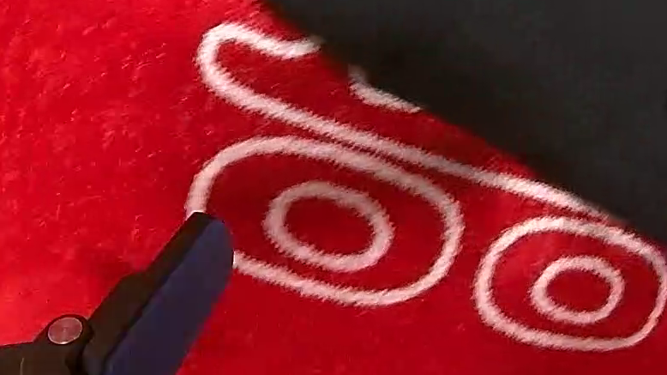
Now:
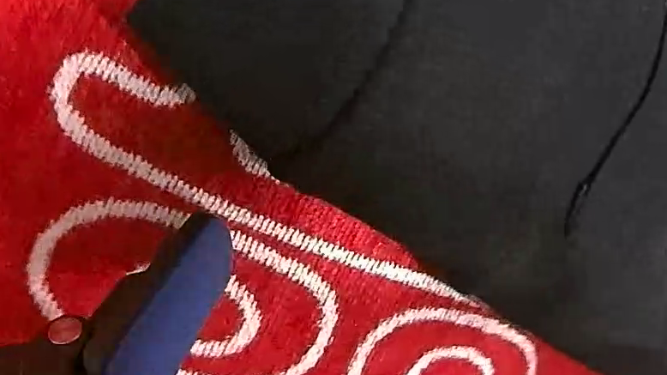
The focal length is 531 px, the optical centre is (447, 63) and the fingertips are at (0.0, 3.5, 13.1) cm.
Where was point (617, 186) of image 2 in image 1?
out of view
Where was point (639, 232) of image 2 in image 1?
out of view
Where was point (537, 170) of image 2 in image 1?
[622, 73]
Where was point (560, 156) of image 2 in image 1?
[647, 58]
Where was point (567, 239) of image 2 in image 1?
out of view
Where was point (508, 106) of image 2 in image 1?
[581, 16]
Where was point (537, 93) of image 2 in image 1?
[616, 5]
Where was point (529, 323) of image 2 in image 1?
[649, 230]
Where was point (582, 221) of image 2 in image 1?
out of view
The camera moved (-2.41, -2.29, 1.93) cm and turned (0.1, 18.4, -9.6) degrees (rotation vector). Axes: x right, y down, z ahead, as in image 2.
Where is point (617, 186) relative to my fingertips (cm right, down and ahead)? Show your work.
In image 1: out of view, so can't triangulate
Depth ~ 17.1 cm
Right of the camera ~ 5.8 cm
Down from the camera ~ 4.2 cm
From the fingertips = (right, down, depth) - fingertips = (5.8, 4.2, 17.1) - (0.0, 3.5, 13.1) = (5.8, 0.7, 4.0) cm
If I closed now, would that point be between the fingertips? no
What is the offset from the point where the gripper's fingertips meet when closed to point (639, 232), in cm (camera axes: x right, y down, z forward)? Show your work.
In image 1: out of view, so can't triangulate
Depth ~ 18.2 cm
Right of the camera ~ 7.2 cm
Down from the camera ~ 6.3 cm
From the fingertips = (right, down, depth) - fingertips = (7.2, 6.3, 18.2) - (0.0, 3.5, 13.1) = (7.2, 2.8, 5.1) cm
If I closed now, would that point be between the fingertips? no
